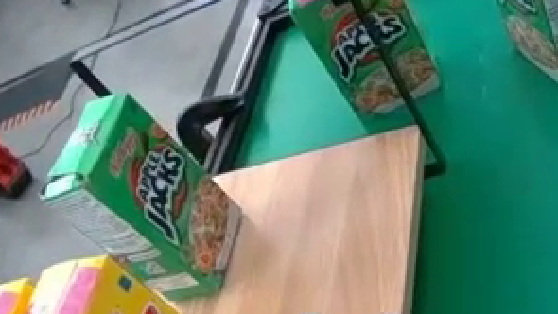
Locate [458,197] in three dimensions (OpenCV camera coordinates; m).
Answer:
(0.120, 0.028, 0.405)

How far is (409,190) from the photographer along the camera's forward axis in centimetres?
37.2

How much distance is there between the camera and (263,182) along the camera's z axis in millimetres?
453

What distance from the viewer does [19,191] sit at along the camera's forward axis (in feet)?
9.60

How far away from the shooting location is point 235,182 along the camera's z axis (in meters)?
0.47

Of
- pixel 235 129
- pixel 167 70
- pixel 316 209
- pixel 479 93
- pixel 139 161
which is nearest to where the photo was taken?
pixel 139 161

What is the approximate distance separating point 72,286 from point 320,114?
12.96 inches

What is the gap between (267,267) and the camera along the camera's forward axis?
0.39 metres

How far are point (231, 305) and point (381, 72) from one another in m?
0.22

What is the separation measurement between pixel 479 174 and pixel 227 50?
2.41 m

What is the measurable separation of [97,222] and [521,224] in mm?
252

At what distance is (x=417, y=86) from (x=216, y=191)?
18.3 centimetres

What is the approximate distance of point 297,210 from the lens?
412mm

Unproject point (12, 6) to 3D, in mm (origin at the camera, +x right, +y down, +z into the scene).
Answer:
(-2198, -1220, 5278)

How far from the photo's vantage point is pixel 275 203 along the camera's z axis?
0.43m

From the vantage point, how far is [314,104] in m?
0.57

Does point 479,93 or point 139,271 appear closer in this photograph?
point 139,271

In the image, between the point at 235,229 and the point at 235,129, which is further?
the point at 235,129

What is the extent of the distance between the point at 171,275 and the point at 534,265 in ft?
0.72

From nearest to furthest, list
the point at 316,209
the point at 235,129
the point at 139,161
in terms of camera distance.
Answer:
the point at 139,161
the point at 316,209
the point at 235,129

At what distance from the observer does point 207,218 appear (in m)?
0.41

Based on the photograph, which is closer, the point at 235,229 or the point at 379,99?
the point at 235,229

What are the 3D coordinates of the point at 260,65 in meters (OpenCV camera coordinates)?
(-0.019, -0.093, 0.655)
